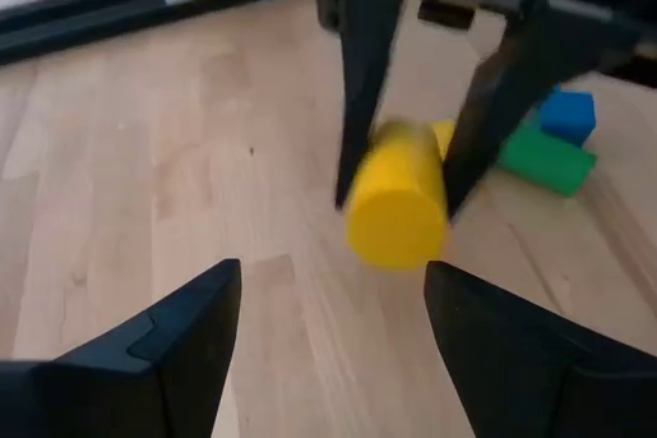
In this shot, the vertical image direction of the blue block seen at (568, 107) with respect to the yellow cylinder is up.
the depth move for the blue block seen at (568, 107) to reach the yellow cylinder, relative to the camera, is closer
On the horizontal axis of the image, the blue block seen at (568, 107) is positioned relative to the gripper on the right.
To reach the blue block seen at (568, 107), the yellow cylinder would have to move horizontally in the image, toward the right.
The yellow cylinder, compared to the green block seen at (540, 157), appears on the left side in the image.
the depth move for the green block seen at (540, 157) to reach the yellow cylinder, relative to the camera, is closer
